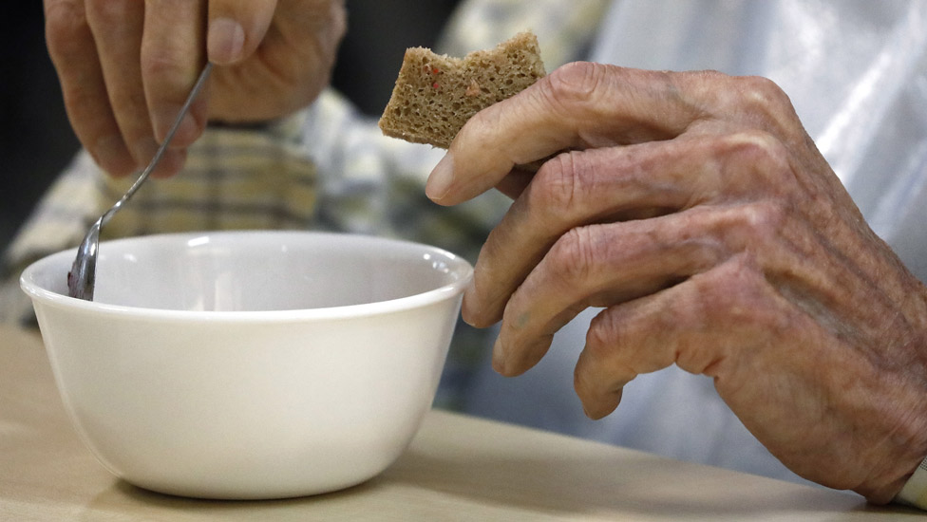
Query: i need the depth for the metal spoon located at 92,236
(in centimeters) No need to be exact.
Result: 43 centimeters.
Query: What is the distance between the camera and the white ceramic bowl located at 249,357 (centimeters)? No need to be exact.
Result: Around 37 centimeters.
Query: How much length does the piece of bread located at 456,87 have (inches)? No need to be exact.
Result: Maybe 2 inches.
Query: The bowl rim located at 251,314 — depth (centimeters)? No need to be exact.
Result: Somewhere near 37 centimeters.
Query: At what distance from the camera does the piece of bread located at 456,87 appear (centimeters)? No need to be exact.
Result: It's about 41 centimeters away.
